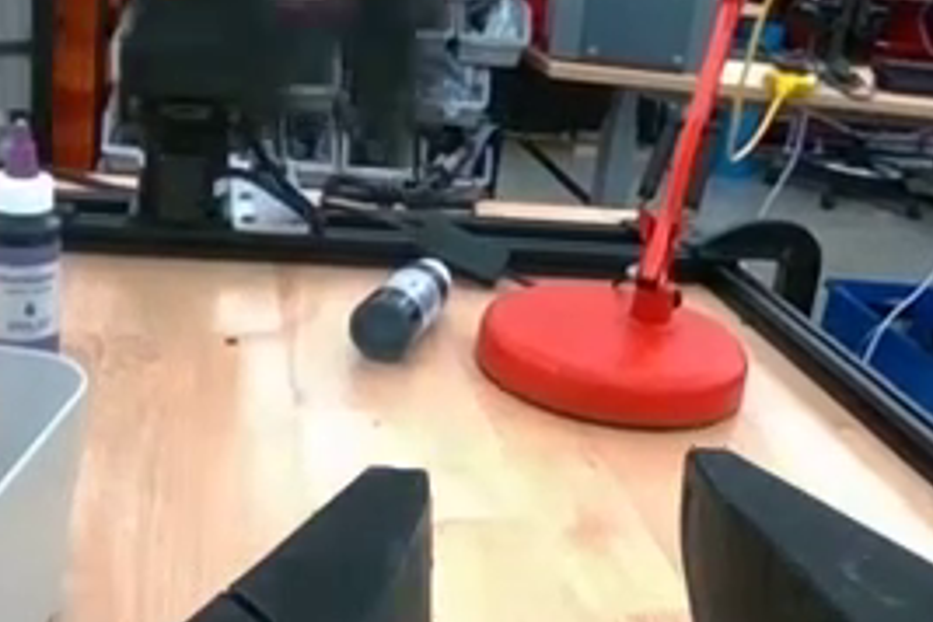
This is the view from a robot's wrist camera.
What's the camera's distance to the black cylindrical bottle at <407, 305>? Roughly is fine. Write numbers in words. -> sixty centimetres
